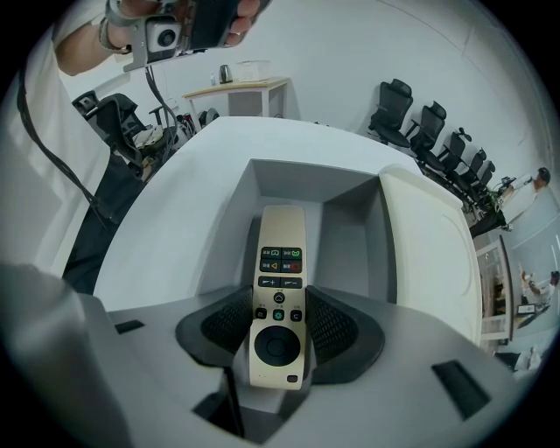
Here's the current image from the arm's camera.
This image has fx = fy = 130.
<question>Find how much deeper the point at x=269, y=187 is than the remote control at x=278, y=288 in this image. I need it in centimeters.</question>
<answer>6.0 cm.</answer>
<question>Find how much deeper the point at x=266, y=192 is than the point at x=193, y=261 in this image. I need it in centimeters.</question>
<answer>3.6 cm.</answer>
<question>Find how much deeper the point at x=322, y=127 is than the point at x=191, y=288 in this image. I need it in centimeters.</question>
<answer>16.3 cm.</answer>
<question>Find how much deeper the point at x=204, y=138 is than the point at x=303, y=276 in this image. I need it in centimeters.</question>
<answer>15.0 cm.</answer>
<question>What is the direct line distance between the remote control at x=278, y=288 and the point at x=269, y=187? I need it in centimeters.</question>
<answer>11.3 cm.</answer>
